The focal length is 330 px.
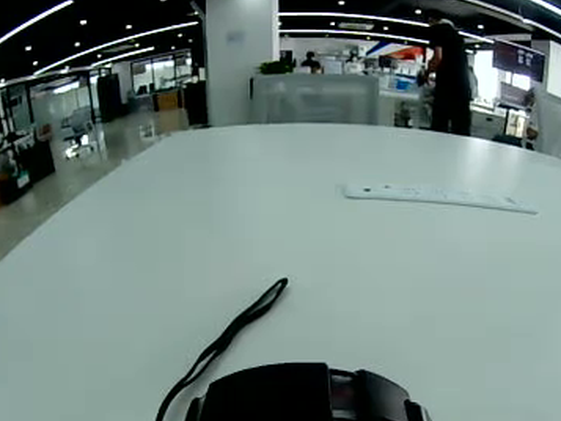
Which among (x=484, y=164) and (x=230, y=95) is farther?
(x=230, y=95)

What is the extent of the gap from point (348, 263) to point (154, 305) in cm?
16.0

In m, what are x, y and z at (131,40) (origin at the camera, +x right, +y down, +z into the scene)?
(-2.853, -3.380, 5.344)

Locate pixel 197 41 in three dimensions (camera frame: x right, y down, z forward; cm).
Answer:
(-152.8, -309.9, 536.7)

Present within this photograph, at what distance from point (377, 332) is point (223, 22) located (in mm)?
5790

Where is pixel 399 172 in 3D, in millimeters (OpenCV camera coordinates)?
(187, -67, 509)

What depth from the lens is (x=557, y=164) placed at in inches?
28.93

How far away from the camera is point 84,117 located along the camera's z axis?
16.010ft

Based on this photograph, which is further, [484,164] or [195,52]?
[195,52]

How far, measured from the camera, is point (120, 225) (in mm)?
373

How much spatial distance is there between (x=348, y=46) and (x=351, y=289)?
639.3 centimetres

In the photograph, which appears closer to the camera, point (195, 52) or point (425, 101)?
point (425, 101)

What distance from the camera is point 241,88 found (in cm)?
509.3

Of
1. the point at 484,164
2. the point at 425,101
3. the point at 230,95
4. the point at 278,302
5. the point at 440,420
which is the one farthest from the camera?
the point at 230,95

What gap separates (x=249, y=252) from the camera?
0.297 meters

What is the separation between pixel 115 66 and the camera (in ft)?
17.732

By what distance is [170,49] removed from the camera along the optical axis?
5439 millimetres

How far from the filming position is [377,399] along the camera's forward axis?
0.243 ft

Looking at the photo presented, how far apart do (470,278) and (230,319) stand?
0.656 feet

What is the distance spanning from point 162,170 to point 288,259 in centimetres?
38.0

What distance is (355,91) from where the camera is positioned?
1110mm

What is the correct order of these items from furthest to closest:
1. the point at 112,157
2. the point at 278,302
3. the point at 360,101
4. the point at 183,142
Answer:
the point at 112,157 → the point at 360,101 → the point at 183,142 → the point at 278,302

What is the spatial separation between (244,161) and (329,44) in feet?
19.907
